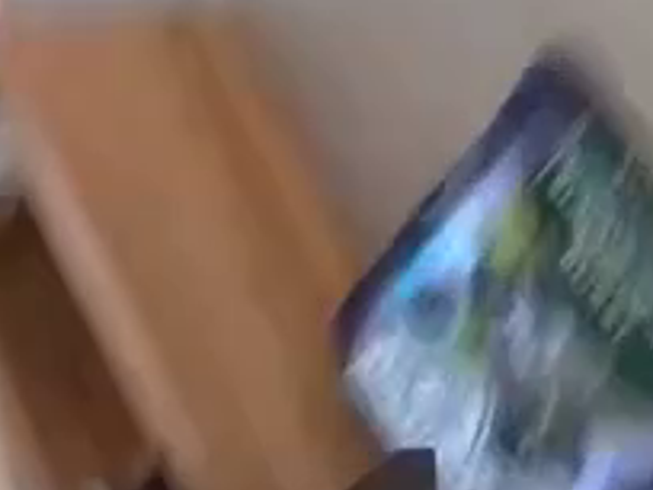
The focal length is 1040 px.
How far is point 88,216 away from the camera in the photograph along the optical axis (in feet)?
0.698

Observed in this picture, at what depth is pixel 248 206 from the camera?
0.734ft

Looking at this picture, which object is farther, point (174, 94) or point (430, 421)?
point (174, 94)

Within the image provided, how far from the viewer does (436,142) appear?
18.3 cm

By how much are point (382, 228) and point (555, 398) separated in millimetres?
54

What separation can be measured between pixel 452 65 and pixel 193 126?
0.233 ft

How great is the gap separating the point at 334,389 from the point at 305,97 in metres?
0.058

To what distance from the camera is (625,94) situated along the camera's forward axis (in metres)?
0.148

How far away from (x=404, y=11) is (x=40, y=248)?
0.117 m

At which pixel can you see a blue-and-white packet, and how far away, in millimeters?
[571, 328], 159 millimeters

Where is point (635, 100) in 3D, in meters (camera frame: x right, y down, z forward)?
(0.045, -0.021, 0.147)

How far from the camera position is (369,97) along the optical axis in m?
0.195

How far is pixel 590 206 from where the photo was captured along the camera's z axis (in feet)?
0.501

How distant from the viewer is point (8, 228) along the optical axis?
25.4cm

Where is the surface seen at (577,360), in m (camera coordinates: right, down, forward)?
(0.040, 0.018, 0.159)

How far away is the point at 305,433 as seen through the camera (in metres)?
0.205

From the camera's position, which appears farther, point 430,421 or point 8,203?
point 8,203
